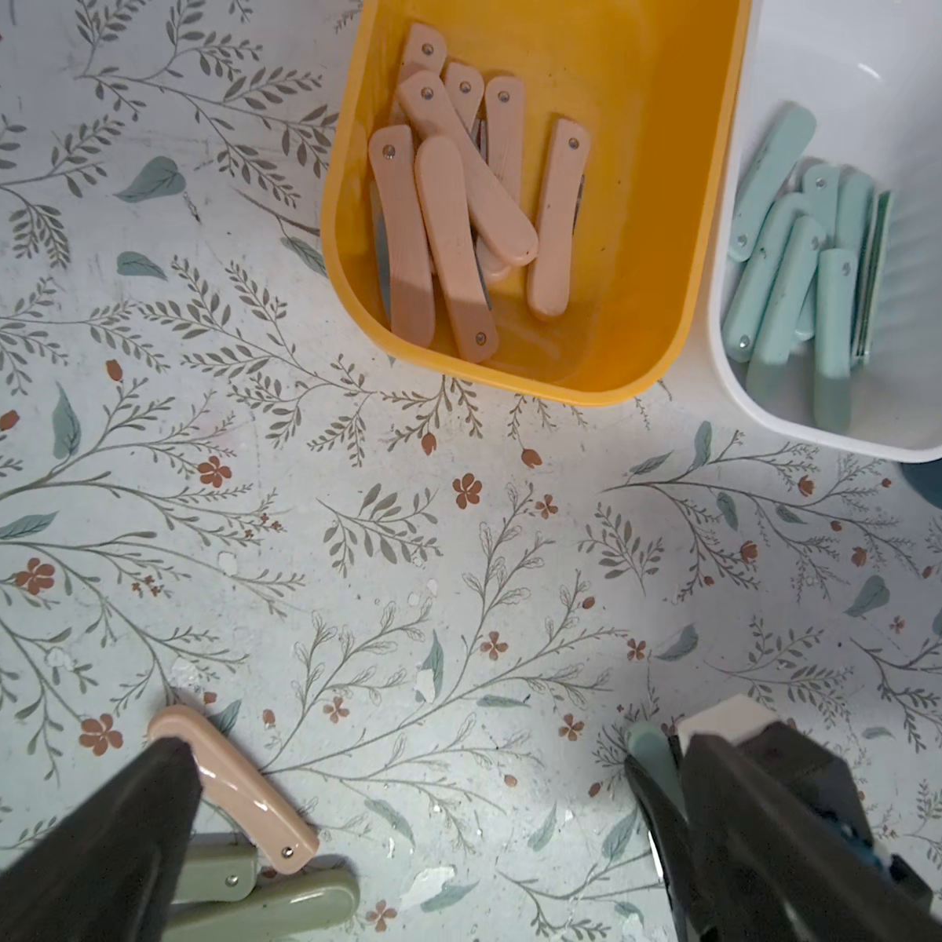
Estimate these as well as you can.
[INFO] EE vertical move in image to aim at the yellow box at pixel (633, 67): up
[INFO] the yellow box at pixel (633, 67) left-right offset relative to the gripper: 10 centimeters to the right
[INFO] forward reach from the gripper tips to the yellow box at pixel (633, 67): 29 centimeters
